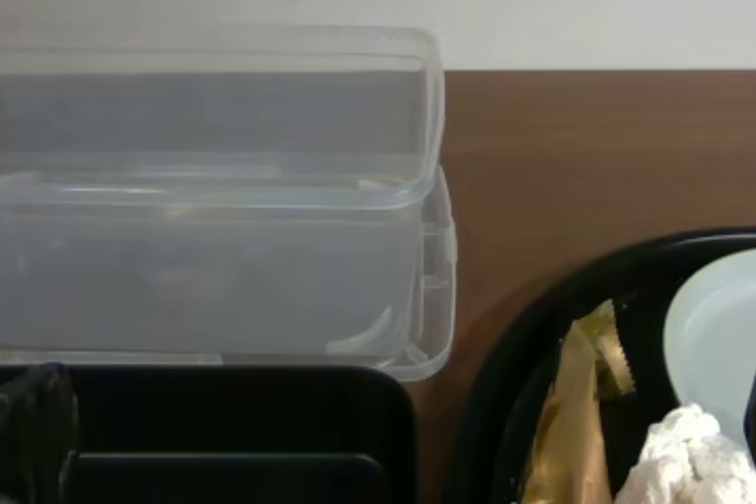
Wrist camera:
- I want to know the distance between the gripper fingertips and the tub located at (121, 195). Roughly is fine.
- 20 cm.
